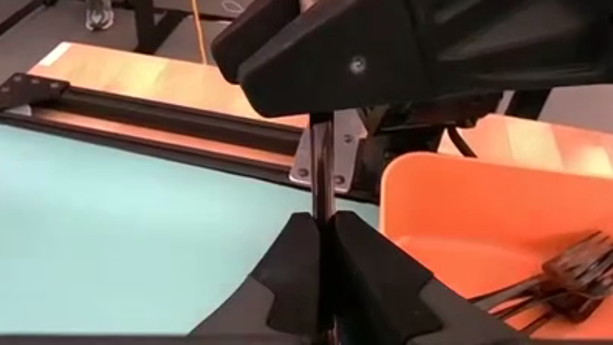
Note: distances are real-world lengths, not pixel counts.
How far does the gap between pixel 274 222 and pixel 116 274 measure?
4.79 inches

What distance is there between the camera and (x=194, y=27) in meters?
2.240

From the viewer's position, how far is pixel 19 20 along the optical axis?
7.267 feet

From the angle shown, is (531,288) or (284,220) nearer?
(531,288)

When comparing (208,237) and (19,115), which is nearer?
(208,237)

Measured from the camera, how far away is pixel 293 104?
0.102 meters

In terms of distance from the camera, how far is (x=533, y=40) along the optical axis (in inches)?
3.94

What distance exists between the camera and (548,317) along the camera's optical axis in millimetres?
350

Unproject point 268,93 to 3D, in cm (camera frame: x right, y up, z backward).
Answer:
(-0.8, 1.6, -10.1)

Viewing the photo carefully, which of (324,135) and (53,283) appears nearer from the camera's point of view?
(324,135)

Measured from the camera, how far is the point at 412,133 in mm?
370

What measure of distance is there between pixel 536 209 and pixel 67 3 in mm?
2579

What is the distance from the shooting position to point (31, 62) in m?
1.990

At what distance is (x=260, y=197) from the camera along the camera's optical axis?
1.326ft

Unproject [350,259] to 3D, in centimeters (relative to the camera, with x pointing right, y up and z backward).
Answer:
(0.7, -1.4, -8.4)

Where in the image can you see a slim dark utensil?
[313,157]

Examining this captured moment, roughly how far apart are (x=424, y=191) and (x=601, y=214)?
0.122 m

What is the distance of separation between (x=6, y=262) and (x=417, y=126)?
1.008 ft
